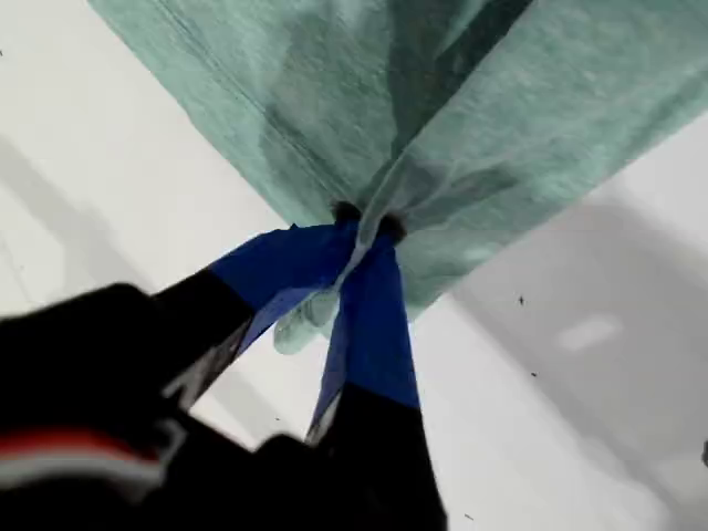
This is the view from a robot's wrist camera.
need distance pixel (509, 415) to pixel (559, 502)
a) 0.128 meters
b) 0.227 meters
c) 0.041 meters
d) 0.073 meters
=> c)
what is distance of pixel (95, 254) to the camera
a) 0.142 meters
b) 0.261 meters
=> b)
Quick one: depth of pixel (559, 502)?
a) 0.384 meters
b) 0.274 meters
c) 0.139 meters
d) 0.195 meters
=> d)
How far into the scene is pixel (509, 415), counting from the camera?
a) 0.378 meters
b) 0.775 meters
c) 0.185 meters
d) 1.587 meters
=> c)
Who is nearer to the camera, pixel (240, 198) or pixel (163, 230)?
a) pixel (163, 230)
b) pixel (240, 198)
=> b)
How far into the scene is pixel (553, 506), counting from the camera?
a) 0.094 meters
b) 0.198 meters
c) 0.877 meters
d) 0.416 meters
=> b)
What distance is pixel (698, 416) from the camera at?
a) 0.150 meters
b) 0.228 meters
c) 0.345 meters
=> a)
